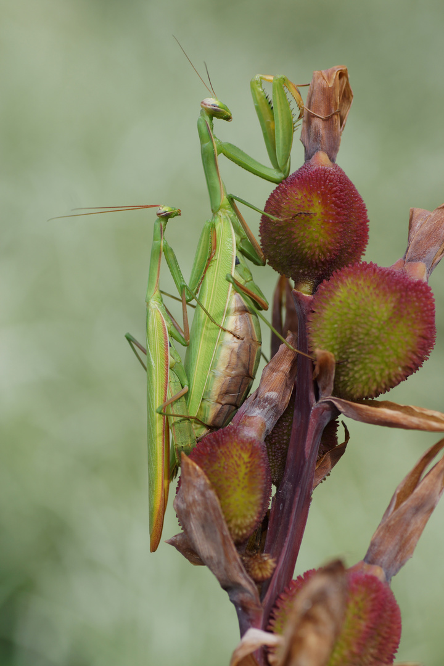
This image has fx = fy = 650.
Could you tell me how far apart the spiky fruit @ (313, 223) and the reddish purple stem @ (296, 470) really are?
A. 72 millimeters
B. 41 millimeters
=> B
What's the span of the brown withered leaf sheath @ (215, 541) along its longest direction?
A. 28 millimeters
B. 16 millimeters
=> A
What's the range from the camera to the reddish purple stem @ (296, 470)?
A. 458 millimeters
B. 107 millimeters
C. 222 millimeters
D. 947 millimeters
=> B
